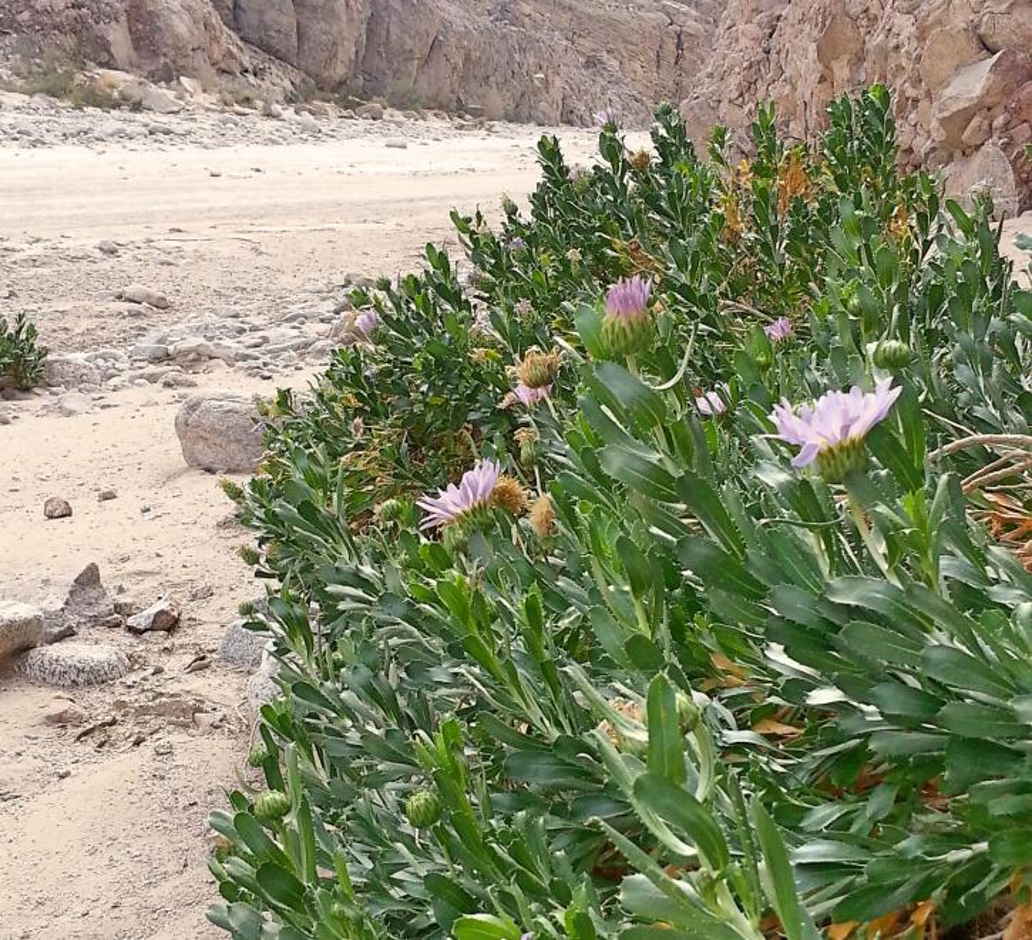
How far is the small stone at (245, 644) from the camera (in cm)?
307.8
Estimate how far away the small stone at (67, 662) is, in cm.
310.5
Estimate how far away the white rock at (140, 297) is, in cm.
751.6
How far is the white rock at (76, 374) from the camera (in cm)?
609.4
